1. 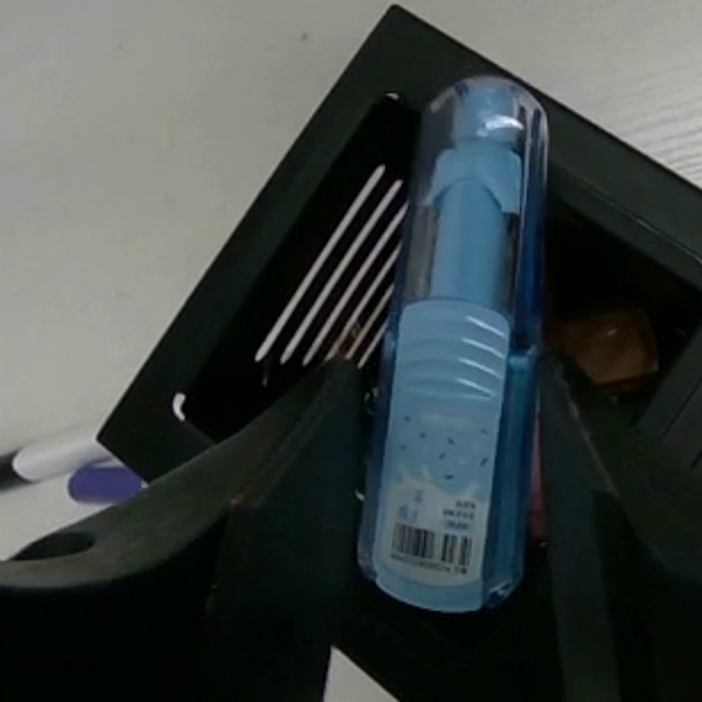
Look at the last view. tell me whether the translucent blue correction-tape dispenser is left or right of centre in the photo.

Right.

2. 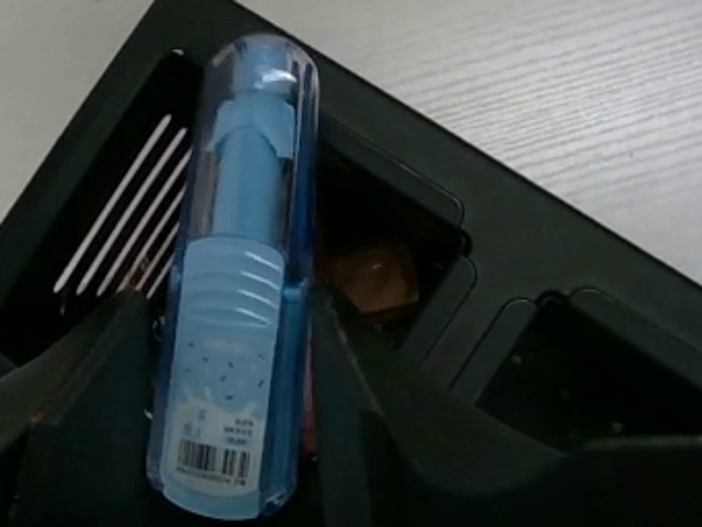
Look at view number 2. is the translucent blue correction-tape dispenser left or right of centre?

Left.

